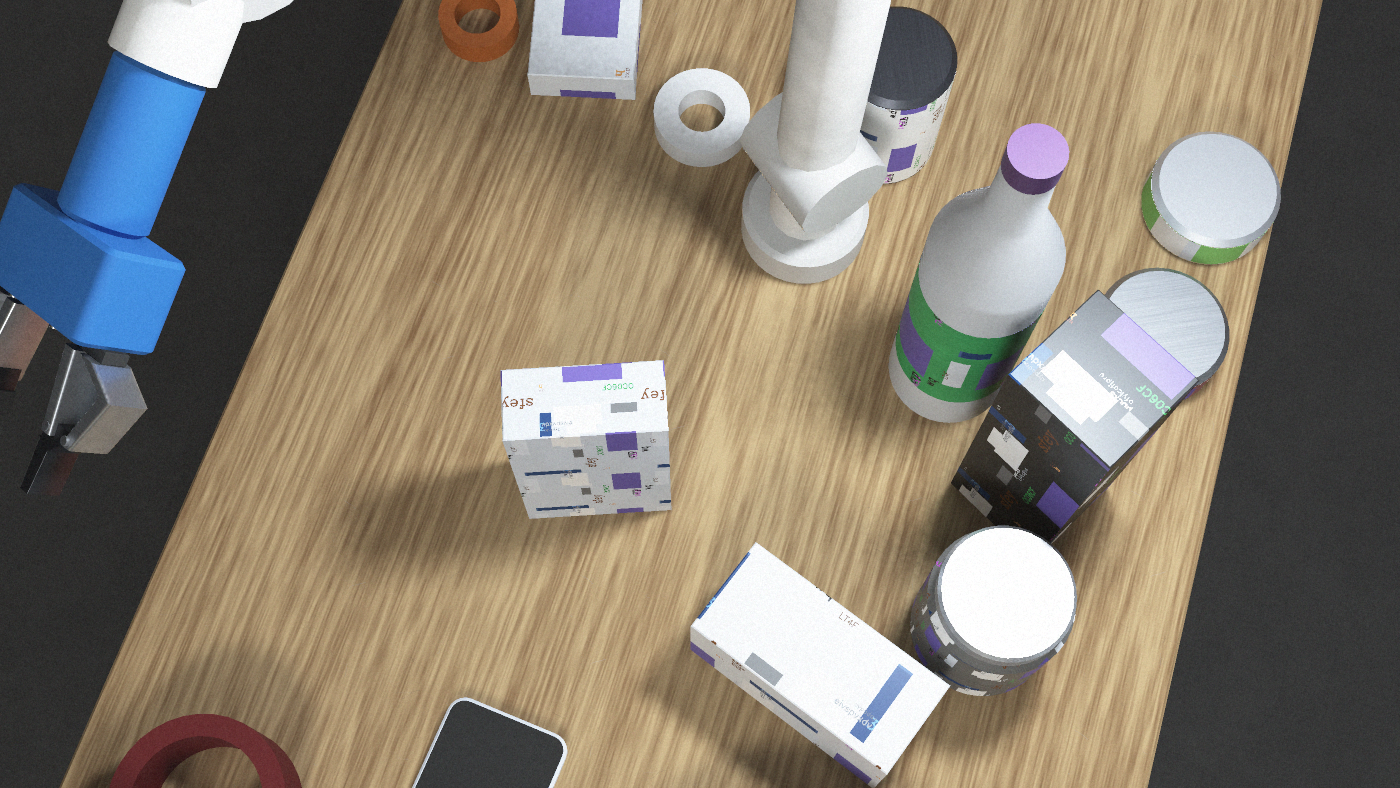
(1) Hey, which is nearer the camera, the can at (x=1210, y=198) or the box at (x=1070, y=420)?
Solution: the box
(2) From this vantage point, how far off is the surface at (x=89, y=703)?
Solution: 1695 mm
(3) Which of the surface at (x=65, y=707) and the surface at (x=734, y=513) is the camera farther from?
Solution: the surface at (x=65, y=707)
